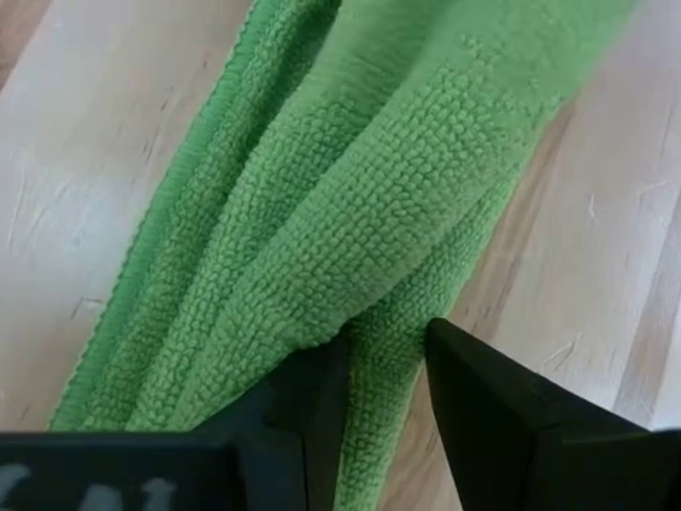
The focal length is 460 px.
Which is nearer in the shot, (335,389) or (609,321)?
(335,389)

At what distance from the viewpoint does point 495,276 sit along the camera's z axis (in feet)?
0.387

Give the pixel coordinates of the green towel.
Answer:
(376,307)

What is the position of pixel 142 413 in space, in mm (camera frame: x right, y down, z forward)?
(-39, 32, 91)

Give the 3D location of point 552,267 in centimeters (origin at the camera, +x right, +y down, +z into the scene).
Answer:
(5.6, 0.3, 12.2)

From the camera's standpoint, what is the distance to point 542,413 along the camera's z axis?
6.1 centimetres

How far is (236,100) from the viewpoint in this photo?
0.334 ft

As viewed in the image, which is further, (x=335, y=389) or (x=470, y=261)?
(x=470, y=261)

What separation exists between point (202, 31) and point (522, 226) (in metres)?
0.091

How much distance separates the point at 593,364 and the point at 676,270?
0.037 metres

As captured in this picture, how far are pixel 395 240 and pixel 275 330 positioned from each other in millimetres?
28

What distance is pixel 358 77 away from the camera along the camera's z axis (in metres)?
0.095

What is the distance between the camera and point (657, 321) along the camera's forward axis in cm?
12.8

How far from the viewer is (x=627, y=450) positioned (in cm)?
4.1

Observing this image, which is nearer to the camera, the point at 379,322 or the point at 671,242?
the point at 379,322

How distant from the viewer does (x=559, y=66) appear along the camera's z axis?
8.8cm

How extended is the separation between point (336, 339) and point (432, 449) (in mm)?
45

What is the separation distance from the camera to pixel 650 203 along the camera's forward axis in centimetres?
12.9
